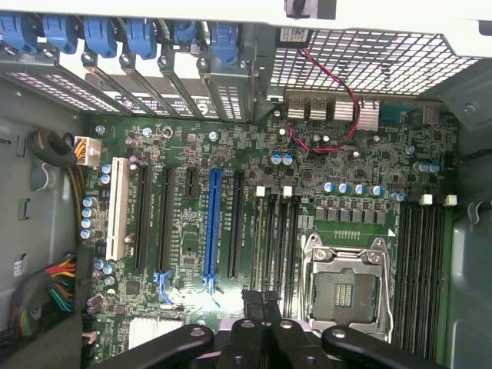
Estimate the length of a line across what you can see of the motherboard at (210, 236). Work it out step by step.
True size ~ 27.1 cm
Edges: (87, 238), (398, 235)
Size in the image = sqrt((398 - 87)**2 + (238 - 235)**2) = 311 px
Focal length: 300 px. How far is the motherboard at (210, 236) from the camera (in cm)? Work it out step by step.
Distance = focal length * true size / size in the image = 300 * 27.1 / 311 = 26.1 cm
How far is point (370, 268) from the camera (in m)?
0.252
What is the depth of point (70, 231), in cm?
25.7
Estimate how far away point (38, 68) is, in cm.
16.3
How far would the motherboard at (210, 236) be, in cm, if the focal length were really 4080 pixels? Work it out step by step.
Distance = focal length * true size / size in the image = 4080 * 27.1 / 311 = 355.5 cm
